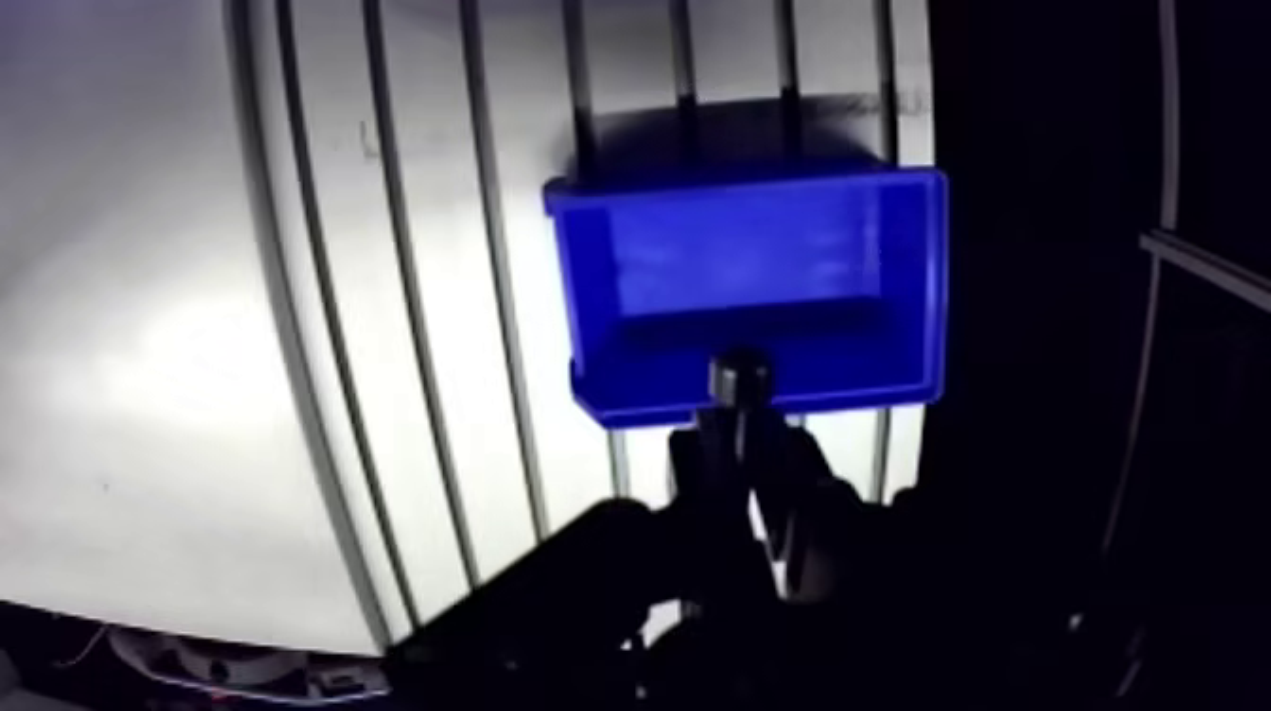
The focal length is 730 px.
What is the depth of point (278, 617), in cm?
45.5
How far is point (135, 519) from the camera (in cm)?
43.4
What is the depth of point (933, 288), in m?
0.285
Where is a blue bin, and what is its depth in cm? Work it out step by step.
Pixel: (787, 265)
Opposite edges: (568, 305), (945, 289)
Span in the image = √((945 − 568)² + (305 − 289)²) = 377 px
Physical span ≈ 16.9 cm
Depth = focal length × physical span / span in the image = 730 × 16.9 / 377 = 32.7 cm
